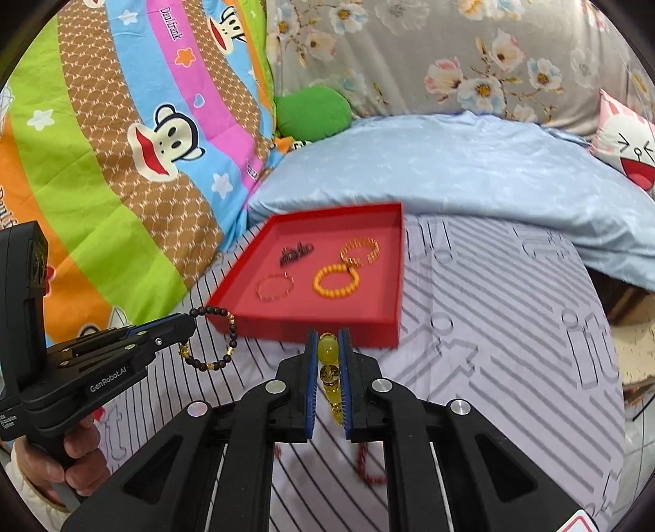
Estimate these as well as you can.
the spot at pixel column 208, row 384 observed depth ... 26.5 cm
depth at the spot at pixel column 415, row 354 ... 23.8 cm
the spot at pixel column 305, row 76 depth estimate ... 91.9 cm
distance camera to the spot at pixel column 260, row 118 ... 64.6 cm
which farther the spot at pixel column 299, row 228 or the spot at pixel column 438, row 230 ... The spot at pixel column 299, row 228
